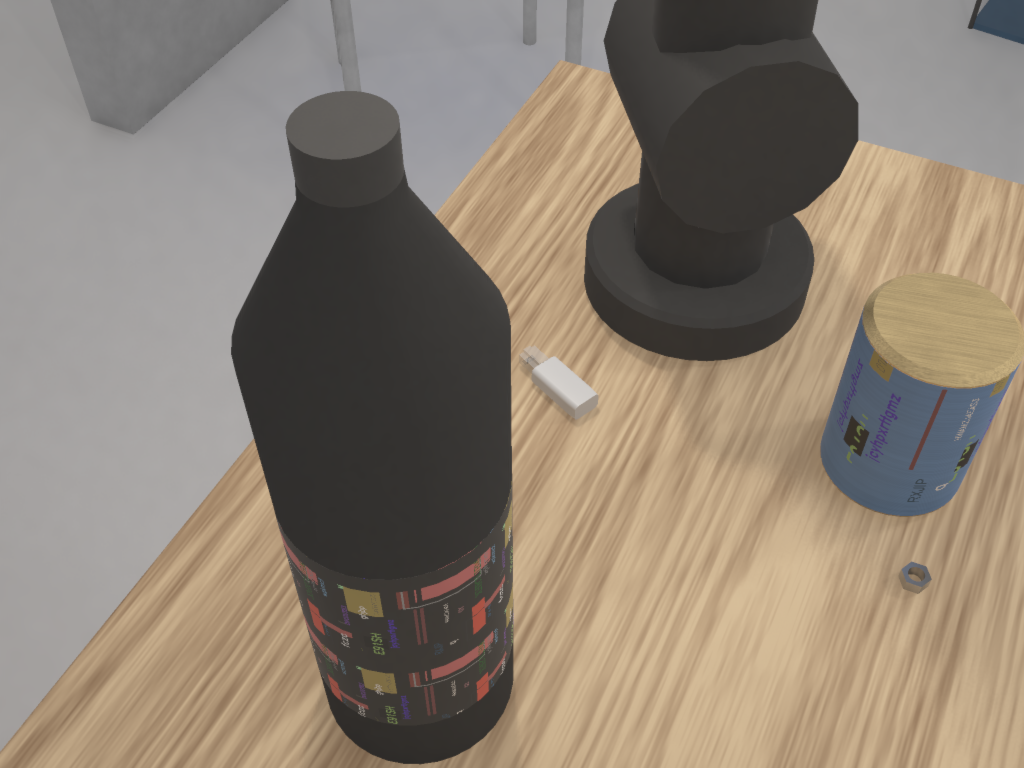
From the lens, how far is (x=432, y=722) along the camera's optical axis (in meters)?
0.478

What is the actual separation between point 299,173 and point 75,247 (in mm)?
1798

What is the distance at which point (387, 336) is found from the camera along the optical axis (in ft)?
1.058

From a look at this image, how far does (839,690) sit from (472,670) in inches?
7.20

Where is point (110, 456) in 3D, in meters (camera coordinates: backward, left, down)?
(-1.658, 0.582, 0.105)

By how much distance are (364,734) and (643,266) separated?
1.026 ft

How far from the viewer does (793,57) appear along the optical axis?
1.735ft

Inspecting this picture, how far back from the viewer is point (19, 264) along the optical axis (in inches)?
75.85

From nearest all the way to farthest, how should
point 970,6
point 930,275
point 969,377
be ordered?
point 969,377 < point 930,275 < point 970,6

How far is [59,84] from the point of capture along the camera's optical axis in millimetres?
2270

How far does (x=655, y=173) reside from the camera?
571mm

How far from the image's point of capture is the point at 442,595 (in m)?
0.407

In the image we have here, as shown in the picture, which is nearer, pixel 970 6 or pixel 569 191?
pixel 569 191

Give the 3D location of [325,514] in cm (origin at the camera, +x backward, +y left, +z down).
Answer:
(-36.7, 6.0, 4.2)

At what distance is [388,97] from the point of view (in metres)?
2.235

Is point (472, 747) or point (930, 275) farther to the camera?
point (930, 275)

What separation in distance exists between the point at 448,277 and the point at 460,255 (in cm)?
1.4
